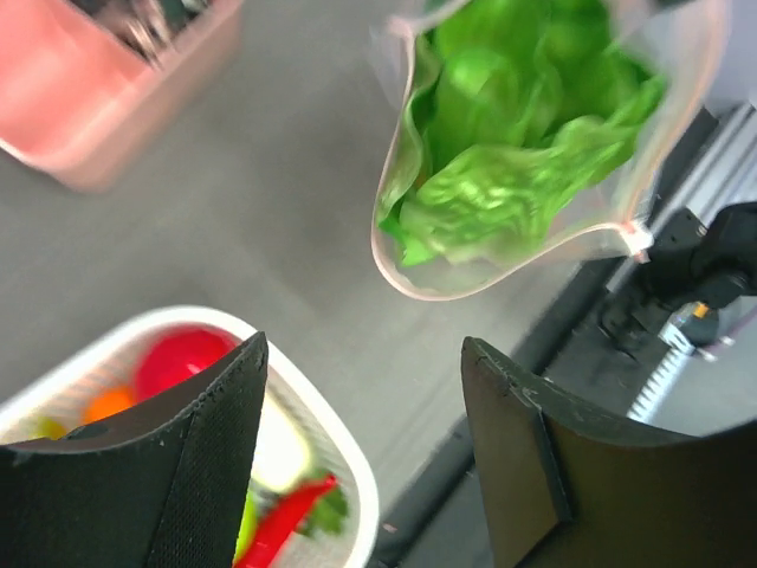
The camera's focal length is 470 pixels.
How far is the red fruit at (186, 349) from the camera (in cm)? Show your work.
Physical size ≈ 6.6 cm
Edges: (135, 378), (220, 332)
Size in the image = sqrt((220 - 135)^2 + (378 - 332)^2) = 97 px
Distance from the camera = focal length * physical size / size in the image = 470 * 6.6 / 97 = 32.0 cm
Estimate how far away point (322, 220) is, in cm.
44.7
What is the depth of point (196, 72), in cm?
41.6
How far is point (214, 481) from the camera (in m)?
0.10
